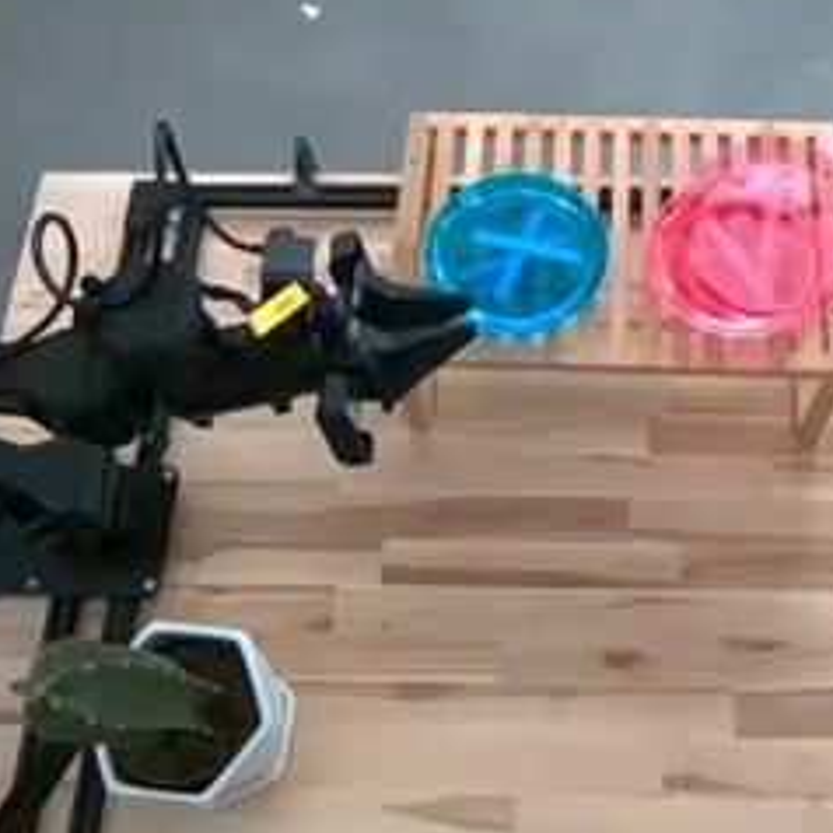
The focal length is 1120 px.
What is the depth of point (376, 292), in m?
0.738
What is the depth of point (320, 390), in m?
0.670
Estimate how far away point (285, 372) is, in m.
0.719
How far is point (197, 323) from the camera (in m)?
0.677
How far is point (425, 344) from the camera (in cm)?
71.6
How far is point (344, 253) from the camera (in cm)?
76.1
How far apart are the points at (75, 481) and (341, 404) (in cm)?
36.9
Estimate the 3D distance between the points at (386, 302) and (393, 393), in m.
0.063
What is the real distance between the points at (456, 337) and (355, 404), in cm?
7.8
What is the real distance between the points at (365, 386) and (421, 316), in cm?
7.2
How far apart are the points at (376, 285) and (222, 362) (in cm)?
11.1
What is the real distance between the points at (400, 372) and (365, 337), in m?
0.039
